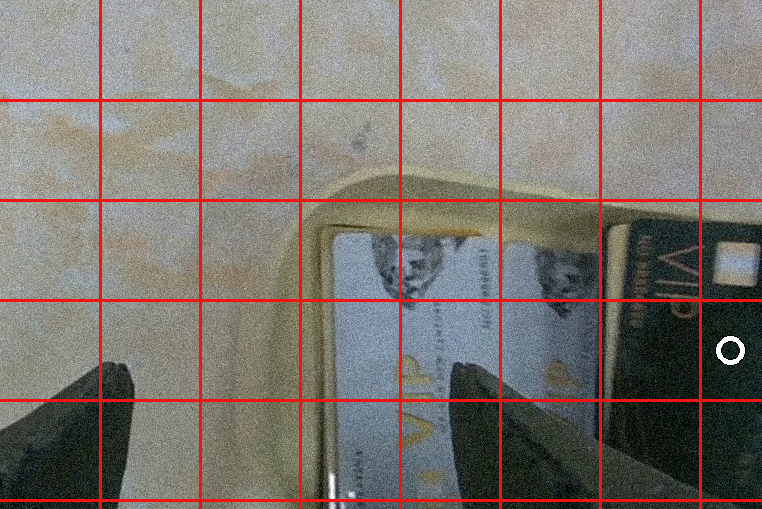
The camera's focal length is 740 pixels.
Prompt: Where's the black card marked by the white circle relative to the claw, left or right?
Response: right

